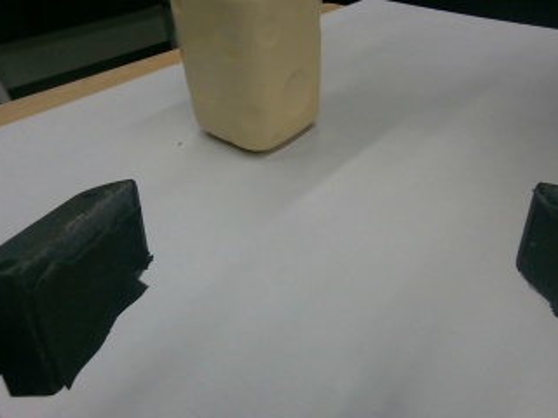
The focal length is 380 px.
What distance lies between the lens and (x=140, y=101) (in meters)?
0.37

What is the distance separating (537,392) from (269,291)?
12.4cm

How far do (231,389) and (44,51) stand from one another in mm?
1656

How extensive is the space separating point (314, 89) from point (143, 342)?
207 mm

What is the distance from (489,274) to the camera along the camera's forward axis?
192mm

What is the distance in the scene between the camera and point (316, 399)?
0.15m

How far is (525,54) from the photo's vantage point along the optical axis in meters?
0.42

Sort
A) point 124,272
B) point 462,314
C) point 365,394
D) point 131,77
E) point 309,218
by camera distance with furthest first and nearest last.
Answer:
point 131,77, point 309,218, point 462,314, point 365,394, point 124,272

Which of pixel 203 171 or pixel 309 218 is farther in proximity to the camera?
pixel 203 171

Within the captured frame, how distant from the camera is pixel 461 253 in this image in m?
0.20

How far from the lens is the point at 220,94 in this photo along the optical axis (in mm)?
262

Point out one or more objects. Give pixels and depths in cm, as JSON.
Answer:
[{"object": "cup", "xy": [253, 70], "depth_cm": 23.7}]

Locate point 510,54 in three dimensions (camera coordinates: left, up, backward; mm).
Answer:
(-271, 181, -423)

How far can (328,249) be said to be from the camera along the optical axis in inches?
8.32

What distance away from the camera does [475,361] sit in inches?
6.20

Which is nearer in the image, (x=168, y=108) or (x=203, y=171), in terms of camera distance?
(x=203, y=171)

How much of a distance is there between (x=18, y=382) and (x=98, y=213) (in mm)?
30

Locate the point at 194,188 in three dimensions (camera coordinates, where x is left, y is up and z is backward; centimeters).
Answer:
(5.6, 1.4, -25.9)
